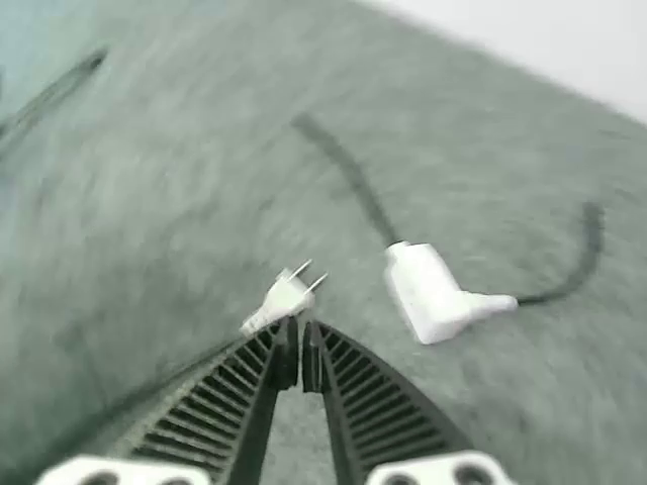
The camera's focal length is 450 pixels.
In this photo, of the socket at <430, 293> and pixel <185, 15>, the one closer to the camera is the socket at <430, 293>.
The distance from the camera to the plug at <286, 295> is 246 millimetres.
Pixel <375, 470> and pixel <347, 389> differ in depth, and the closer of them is pixel <375, 470>.
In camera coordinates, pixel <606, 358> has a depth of 255 millimetres.
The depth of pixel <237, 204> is 276 millimetres.
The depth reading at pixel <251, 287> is 247 millimetres.
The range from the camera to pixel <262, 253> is 260 millimetres.
